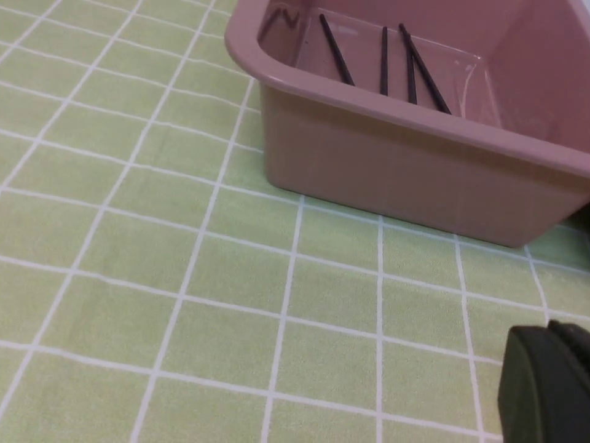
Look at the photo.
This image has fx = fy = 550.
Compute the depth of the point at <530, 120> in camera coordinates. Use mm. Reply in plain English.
The distance between the lens and the point at <530, 120> is 393 millimeters.
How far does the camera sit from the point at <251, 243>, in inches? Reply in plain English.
Relative to the camera, the point at <251, 243> sits at a depth of 11.2 inches.
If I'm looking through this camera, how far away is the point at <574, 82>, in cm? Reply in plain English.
The camera sees the point at <574, 82> at a depth of 35.7 centimeters.
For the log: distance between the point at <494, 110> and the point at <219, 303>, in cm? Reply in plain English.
The 3D distance between the point at <494, 110> and the point at <219, 303> comes to 29.8 centimeters.
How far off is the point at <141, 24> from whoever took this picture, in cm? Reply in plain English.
The estimated depth of the point at <141, 24> from the camera is 40.5 centimeters.
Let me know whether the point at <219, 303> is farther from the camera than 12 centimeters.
yes
